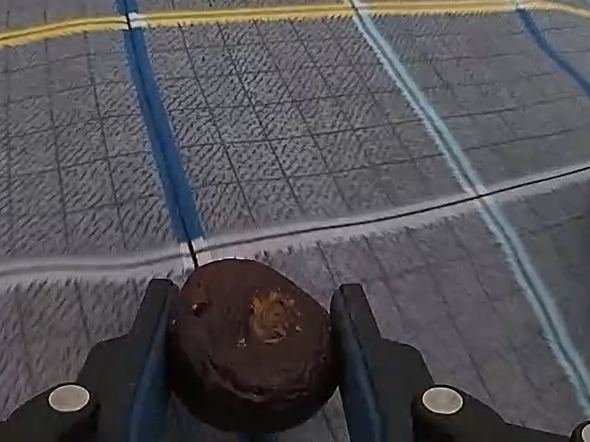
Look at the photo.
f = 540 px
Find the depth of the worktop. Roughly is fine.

That's 0.19 meters.

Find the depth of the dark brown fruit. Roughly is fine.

That's 0.09 meters.

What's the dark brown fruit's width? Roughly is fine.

Approximately 0.03 meters.

